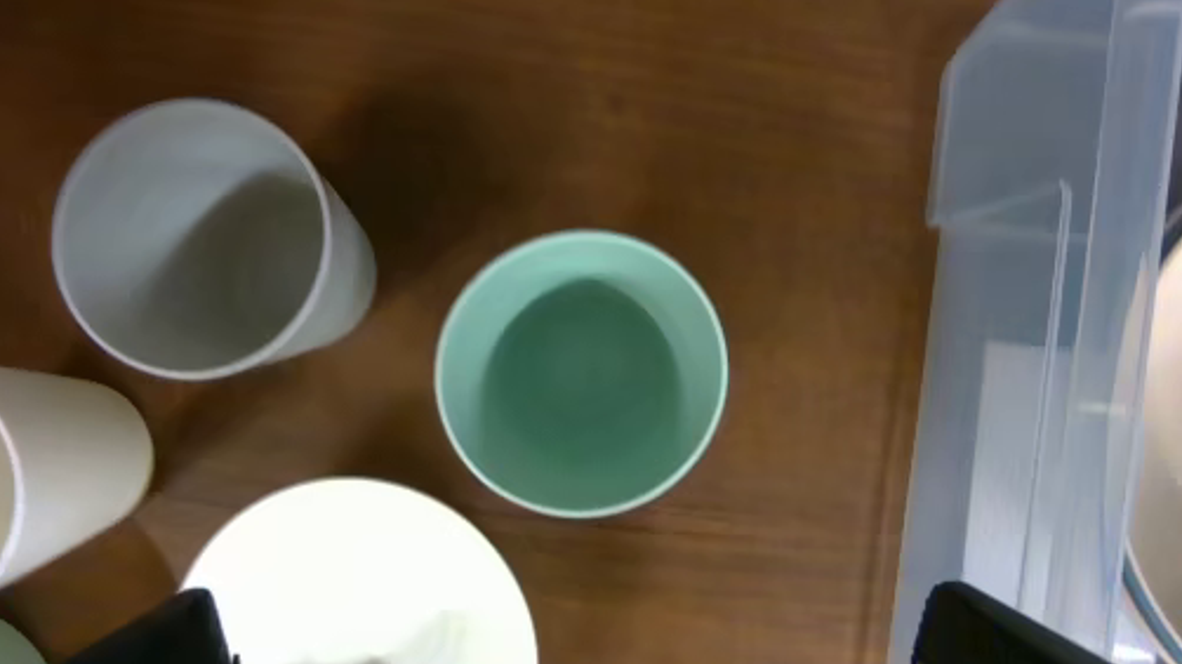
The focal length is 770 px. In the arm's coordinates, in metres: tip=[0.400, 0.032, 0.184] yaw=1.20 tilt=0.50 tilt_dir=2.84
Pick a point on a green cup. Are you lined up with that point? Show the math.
Green cup: pixel (582, 344)
Where the gripper would land: (593, 499)
Gap right in the picture ≈ -0.005 m
Gap up in the picture ≈ 0.047 m
Picture right, in the arm's axes = (cos(yaw), sin(yaw)) = (cos(1.20), sin(1.20)) = (0.362, 0.932)
Picture up, in the arm's axes = (-sin(yaw), cos(yaw)) = (-0.932, 0.362)
Move = gap right · picture right + gap up · picture up = -0.005 · (0.362, 0.932) + 0.047 · (-0.932, 0.362) = (-0.046, 0.012) m
Goal = tip + move = (0.400, 0.032) + (-0.046, 0.012) = (0.354, 0.044) m
Length of the move = √((-0.046)² + 0.012²) = 0.048 m
Lined up (within 0.02 m)? 0.048 ≥ 0.02, so no
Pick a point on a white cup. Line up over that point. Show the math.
White cup: pixel (210, 248)
Where the gripper would land: (593, 499)
Gap right in the picture ≈ -0.138 m
Gap up in the picture ≈ 0.079 m
Picture right, in the arm's axes = (cos(yaw), sin(yaw)) = (cos(1.20), sin(1.20)) = (0.362, 0.932)
Picture up, in the arm's axes = (-sin(yaw), cos(yaw)) = (-0.932, 0.362)
Move = gap right · picture right + gap up · picture up = -0.138 · (0.362, 0.932) + 0.079 · (-0.932, 0.362) = (-0.124, -0.100) m
Goal = tip + move = (0.400, 0.032) + (-0.124, -0.100) = (0.276, -0.068) m
Length of the move = √((-0.124)² + (-0.100)²) = 0.159 m
Lined up before moving (within 0.02 m)? 0.159 ≥ 0.02, so no
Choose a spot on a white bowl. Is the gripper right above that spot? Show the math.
White bowl: pixel (373, 606)
Where the gripper would land: (593, 499)
Gap right in the picture ≈ -0.084 m
Gap up in the picture ≈ -0.052 m
Picture right, in the arm's axes = (cos(yaw), sin(yaw)) = (cos(1.20), sin(1.20)) = (0.362, 0.932)
Picture up, in the arm's axes = (-sin(yaw), cos(yaw)) = (-0.932, 0.362)
Move = gap right · picture right + gap up · picture up = -0.084 · (0.362, 0.932) + (-0.052) · (-0.932, 0.362) = (0.018, -0.097) m
Goal = tip + move = (0.400, 0.032) + (0.018, -0.097) = (0.418, -0.065) m
Length of the move = √(0.018² + (-0.097)²) = 0.099 m
Lined up (within 0.02 m)? 0.099 ≥ 0.02, so no
